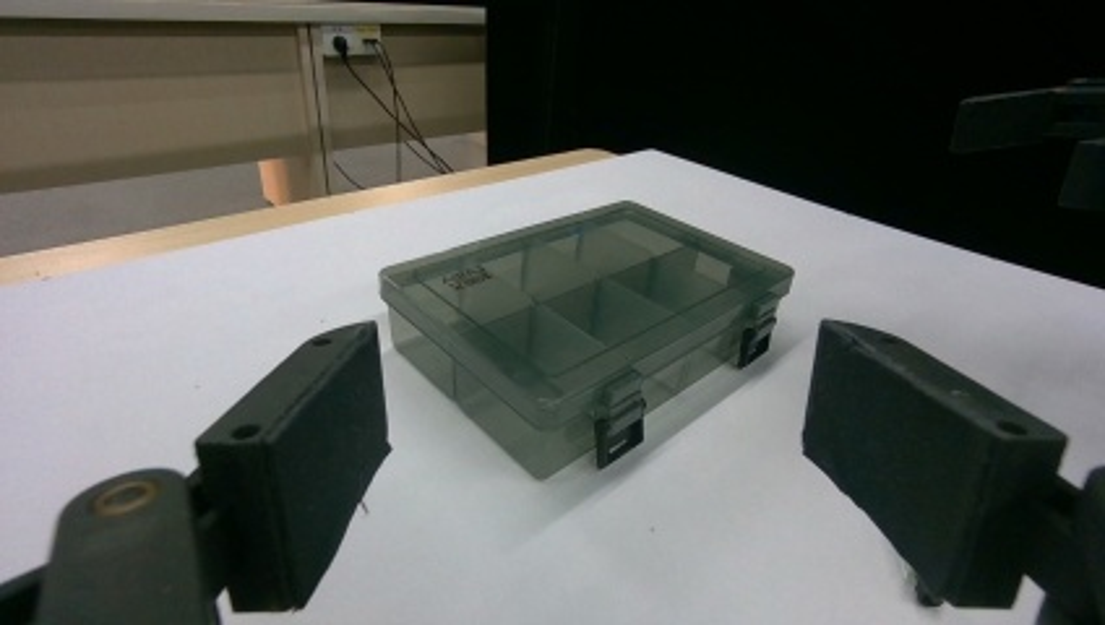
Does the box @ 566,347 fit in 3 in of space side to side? No
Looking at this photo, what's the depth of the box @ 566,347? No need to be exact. 26 cm
